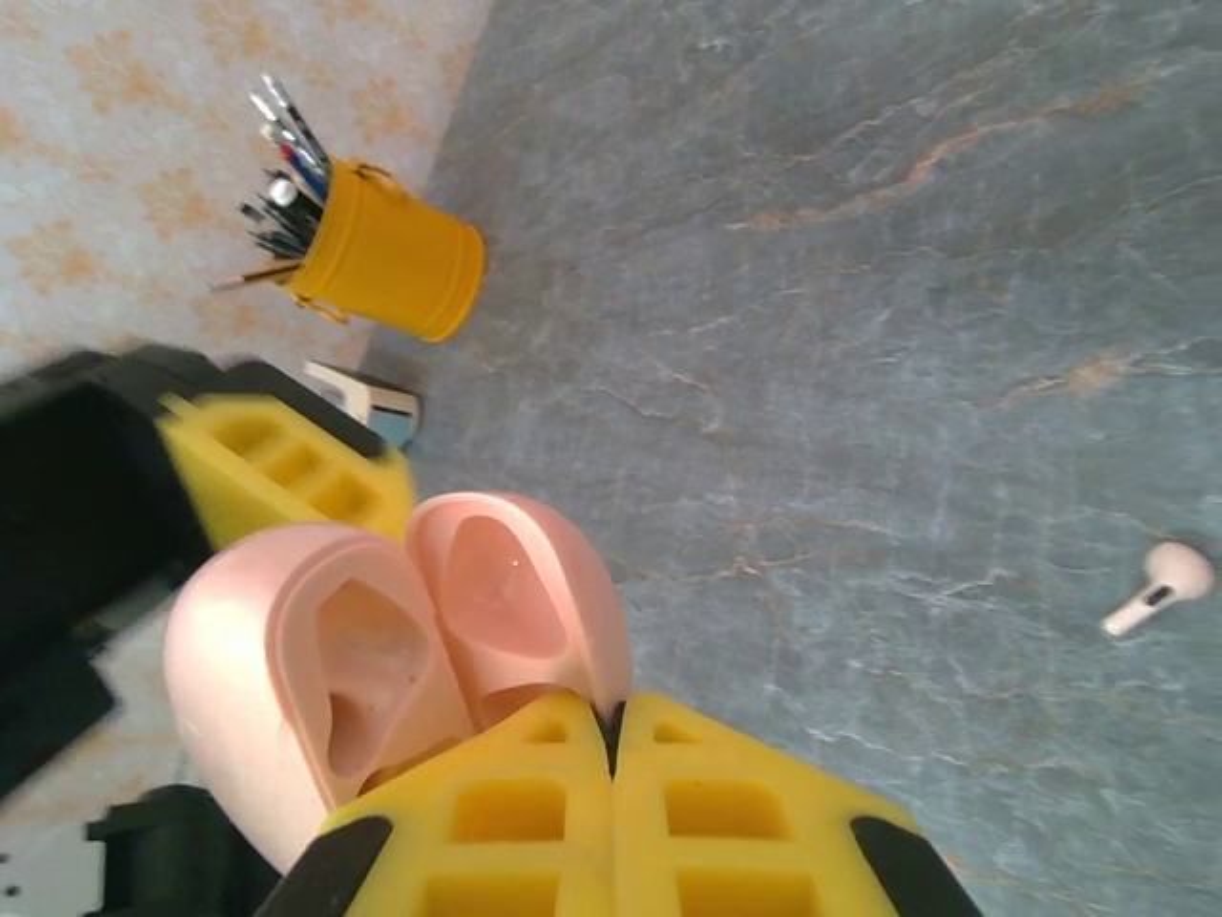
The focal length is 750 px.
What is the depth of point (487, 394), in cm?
49.6
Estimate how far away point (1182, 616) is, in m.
0.214
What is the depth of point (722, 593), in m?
0.330
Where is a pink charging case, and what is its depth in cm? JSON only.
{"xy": [333, 654], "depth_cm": 7.9}
